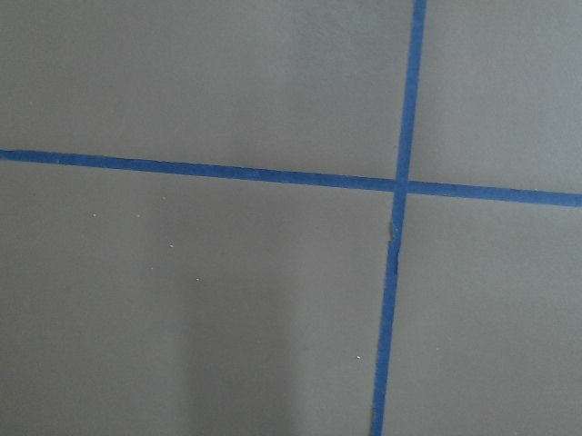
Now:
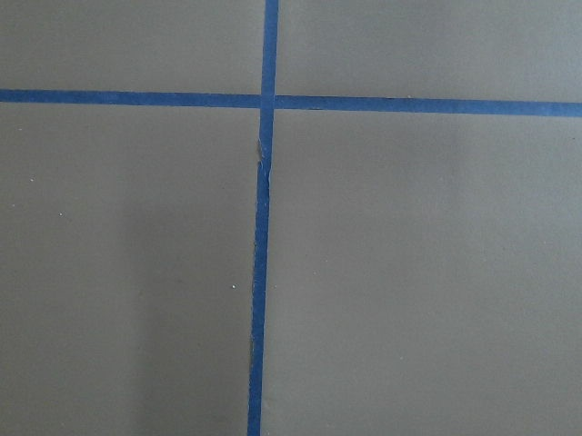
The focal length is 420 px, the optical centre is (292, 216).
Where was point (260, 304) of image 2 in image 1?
[383, 376]
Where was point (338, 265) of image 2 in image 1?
[460, 343]
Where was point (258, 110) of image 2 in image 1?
[392, 193]
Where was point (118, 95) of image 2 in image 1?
[259, 172]
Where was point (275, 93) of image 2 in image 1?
[409, 178]
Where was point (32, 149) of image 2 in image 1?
[174, 217]
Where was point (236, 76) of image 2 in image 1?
[372, 161]
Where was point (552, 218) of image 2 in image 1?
out of view
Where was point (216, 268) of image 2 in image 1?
[343, 339]
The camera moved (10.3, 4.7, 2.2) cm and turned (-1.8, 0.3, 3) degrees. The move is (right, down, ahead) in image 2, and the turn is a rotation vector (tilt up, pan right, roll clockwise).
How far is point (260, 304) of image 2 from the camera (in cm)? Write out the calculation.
Match in image 1: (383, 376)
Lens distortion: small
With the camera's turn undone = (383, 376) rotated by (1.8, -0.3, -3) degrees = (388, 356)
Parallax in x = 388 - 260 = 128 px
Pixels from centre = 388 - 292 = 96 px
Depth = (focal length · move right - pixels from centre · move ahead) / parallax = (420 · 10.3 - 96 · 2.2) / 128 = (4326 - 211.2) / 128 = 4114.8 / 128 = 32.1 cm
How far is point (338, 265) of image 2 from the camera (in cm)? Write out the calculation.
Match in image 1: (460, 343)
Lens distortion: small
With the camera's turn undone = (460, 343) rotated by (1.8, -0.3, -3) degrees = (462, 320)
Parallax in x = 462 - 338 = 124 px
Pixels from centre = 462 - 292 = 170 px
Depth = (focal length · move right - pixels from centre · move ahead) / parallax = (420 · 10.3 - 170 · 2.2) / 124 = (4326 - 374) / 124 = 3952 / 124 = 31.9 cm
